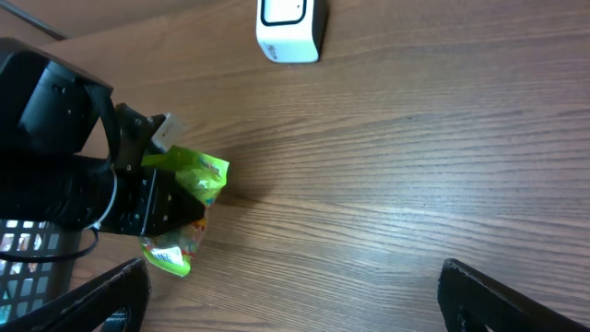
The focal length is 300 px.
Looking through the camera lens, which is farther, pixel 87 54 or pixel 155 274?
pixel 87 54

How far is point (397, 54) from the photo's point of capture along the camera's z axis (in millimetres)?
408

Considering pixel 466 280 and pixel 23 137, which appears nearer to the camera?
pixel 466 280

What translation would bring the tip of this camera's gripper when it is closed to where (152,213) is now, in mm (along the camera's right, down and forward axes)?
(-128, 10, 179)

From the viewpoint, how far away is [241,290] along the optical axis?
41.8 centimetres

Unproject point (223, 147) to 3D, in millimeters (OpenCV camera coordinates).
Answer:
(-113, -29, 491)

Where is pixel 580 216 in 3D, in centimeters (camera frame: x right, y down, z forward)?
(28.4, 5.1, 29.2)

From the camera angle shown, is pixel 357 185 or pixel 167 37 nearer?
pixel 357 185

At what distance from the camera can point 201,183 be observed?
33.4 centimetres

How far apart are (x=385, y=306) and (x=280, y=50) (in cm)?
37.3

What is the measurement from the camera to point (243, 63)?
0.52 m

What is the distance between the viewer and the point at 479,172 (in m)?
0.34

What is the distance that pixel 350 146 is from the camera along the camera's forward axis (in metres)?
0.40

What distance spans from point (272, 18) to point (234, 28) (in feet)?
0.49

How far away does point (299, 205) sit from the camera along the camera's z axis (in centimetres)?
41.4

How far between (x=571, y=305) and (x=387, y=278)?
165 mm

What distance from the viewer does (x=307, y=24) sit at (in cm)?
40.4

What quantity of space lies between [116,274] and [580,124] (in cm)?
42.2

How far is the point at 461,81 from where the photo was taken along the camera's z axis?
1.202 ft

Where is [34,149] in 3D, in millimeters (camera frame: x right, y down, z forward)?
(-180, -10, 206)

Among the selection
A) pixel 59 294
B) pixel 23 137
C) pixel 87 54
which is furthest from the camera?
pixel 87 54

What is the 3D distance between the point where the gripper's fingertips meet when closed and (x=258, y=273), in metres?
0.34

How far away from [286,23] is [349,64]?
0.350 ft

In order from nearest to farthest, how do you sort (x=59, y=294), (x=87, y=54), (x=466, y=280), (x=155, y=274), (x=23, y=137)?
(x=466, y=280) → (x=23, y=137) → (x=155, y=274) → (x=59, y=294) → (x=87, y=54)

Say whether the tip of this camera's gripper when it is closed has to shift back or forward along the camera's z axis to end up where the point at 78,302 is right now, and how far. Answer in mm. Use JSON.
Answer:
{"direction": "back", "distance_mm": 29}

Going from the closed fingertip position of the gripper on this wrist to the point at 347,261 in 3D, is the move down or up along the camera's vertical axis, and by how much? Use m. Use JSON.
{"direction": "down", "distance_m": 0.085}

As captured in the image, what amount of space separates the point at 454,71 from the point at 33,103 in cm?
42.1
